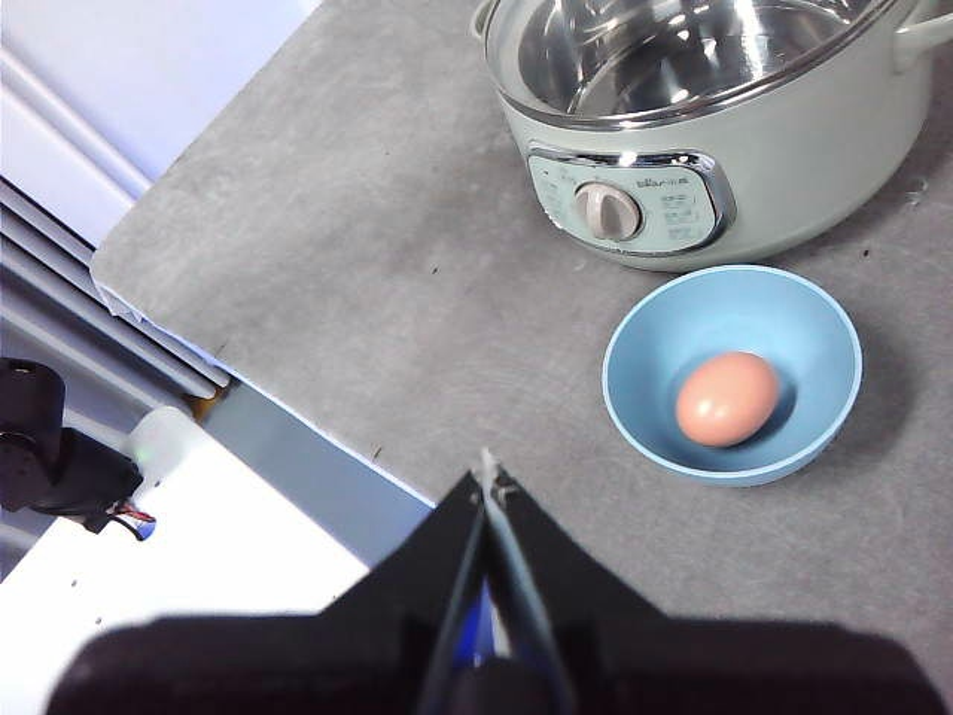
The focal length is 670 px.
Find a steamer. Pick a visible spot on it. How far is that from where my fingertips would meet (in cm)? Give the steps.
Where the fingertips would meet: pixel (488, 485), depth ≈ 13.4 cm
Steamer: pixel (834, 195), depth ≈ 36.2 cm
Forward = object depth − fingertip depth = 36.2 − 13.4 = 22.8 cm
Right of the fingertips ≈ 18.5 cm
Down from the fingertips ≈ -11.2 cm
Straight-line distance = √(forward² + right² + down²) = √(22.8² + 18.5² + (-11.2)²) = 31.4 cm
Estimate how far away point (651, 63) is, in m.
0.48
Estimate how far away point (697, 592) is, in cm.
33.6
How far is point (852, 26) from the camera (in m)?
0.30
